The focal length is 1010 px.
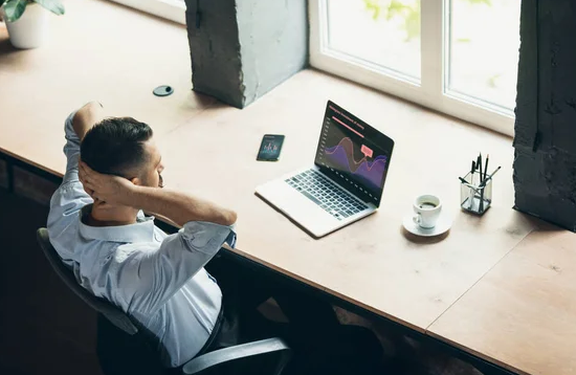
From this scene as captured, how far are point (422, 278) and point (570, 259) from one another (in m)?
0.44

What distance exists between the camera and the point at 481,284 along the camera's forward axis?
9.59 ft

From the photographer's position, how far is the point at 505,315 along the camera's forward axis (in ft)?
9.21

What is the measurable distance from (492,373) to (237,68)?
5.40ft

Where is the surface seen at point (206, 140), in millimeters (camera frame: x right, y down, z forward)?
(-296, -170, 3678)

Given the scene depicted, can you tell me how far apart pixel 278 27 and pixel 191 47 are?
0.35 m

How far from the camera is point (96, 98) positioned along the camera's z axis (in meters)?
3.99

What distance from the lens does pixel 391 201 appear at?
3.29 m

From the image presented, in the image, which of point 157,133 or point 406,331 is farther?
point 157,133

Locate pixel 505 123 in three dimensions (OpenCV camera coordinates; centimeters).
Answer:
(77, -23, 355)

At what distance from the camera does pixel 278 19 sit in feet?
12.8

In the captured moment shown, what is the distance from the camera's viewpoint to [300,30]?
4.04m

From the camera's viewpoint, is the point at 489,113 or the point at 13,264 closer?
the point at 489,113

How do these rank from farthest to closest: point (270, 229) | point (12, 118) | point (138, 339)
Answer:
point (12, 118)
point (270, 229)
point (138, 339)

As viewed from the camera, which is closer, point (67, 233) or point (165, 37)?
point (67, 233)

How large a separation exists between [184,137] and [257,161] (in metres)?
0.33

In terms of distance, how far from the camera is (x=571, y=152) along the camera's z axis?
9.76ft

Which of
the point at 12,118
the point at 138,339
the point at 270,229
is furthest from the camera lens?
the point at 12,118

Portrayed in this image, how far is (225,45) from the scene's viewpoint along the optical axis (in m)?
3.83

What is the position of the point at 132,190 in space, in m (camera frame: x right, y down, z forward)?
(-0.41, 0.01, 2.65)

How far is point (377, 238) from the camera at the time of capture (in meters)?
3.14

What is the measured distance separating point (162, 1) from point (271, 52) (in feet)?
2.77

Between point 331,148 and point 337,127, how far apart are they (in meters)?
0.08
